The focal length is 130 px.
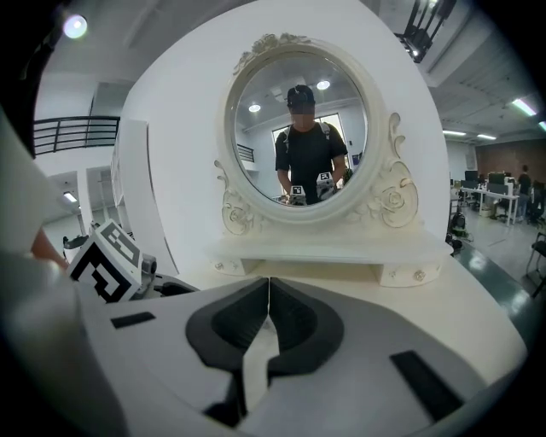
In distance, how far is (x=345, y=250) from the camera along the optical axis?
0.895 feet

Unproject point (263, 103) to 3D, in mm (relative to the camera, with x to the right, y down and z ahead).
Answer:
(-33, -378, 349)

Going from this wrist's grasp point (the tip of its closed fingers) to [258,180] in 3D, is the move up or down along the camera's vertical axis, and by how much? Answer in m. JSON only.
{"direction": "up", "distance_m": 0.178}

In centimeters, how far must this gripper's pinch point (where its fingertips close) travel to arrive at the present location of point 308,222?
28.8

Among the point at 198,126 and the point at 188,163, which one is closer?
the point at 198,126

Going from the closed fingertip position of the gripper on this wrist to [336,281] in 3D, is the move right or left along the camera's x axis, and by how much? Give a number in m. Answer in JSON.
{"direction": "right", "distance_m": 0.174}

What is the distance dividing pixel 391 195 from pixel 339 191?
140mm

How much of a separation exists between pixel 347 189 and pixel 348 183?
0.016 meters

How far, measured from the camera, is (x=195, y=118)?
1.481 feet

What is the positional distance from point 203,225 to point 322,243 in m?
0.546

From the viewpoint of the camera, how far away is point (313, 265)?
0.389 m

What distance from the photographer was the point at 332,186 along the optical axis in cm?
34.3

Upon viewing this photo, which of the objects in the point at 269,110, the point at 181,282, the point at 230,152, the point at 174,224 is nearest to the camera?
the point at 181,282

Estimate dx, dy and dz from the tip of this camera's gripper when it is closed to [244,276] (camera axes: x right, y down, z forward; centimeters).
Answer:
(-8.6, 14.1, 28.5)

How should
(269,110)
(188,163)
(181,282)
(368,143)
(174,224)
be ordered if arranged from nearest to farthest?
(181,282)
(368,143)
(269,110)
(188,163)
(174,224)

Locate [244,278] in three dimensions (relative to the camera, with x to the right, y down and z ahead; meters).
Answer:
(-0.091, 0.197, 0.380)

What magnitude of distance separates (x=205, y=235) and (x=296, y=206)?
0.490 m

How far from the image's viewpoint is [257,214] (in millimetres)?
445

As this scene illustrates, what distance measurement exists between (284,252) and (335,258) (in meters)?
0.129

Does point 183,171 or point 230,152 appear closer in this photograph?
point 230,152

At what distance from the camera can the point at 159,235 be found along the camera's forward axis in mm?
878

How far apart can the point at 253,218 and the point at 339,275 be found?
0.327 m

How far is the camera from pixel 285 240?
417mm

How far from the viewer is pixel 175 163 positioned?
0.595 meters

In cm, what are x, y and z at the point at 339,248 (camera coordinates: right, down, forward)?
(16.1, 7.9, 28.9)

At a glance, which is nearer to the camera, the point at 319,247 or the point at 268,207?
the point at 319,247

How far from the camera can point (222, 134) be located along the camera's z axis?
40.7 cm
